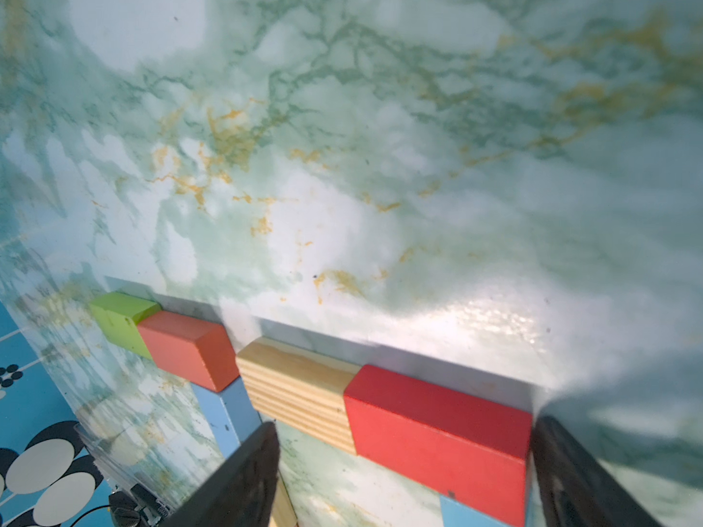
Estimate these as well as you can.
fingertip distance (the red block at [434, 437]): 1cm
